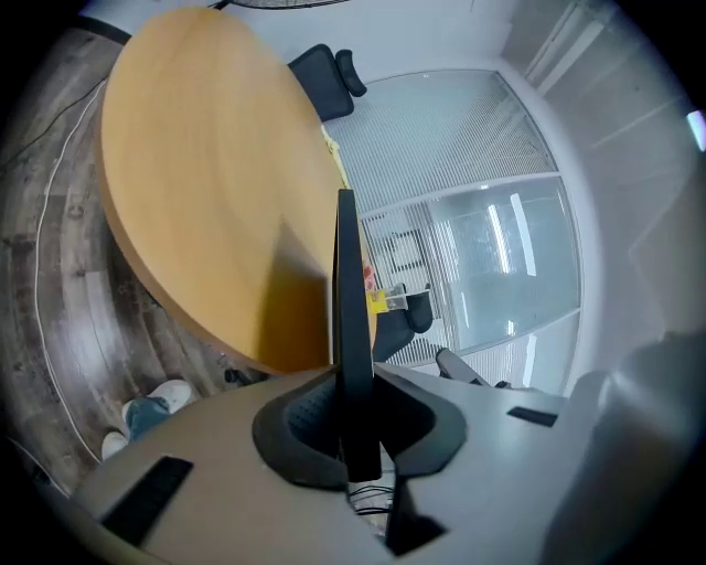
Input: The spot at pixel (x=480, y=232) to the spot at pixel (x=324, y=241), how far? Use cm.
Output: 108.0
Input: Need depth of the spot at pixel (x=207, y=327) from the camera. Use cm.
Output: 7.5
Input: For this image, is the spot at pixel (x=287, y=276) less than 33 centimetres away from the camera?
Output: Yep.
